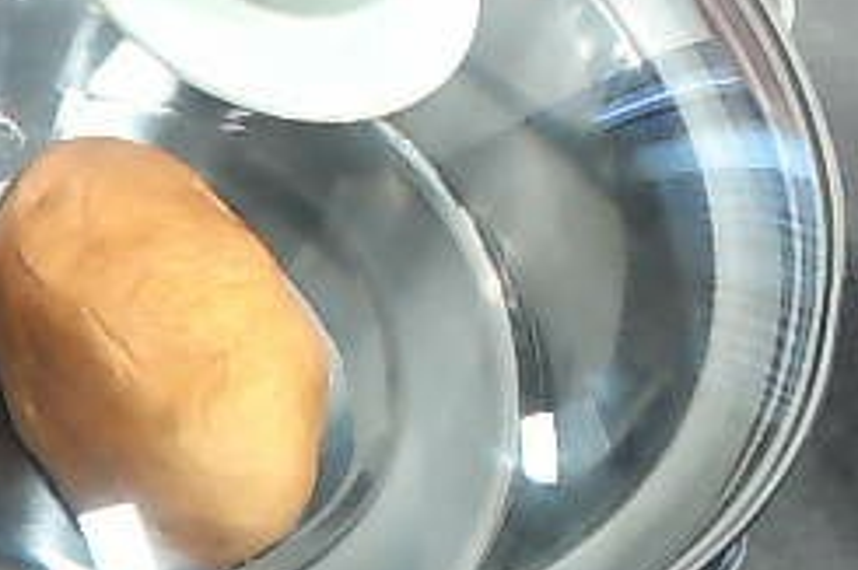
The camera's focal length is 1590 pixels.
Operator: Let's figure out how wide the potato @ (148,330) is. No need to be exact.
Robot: 3in.
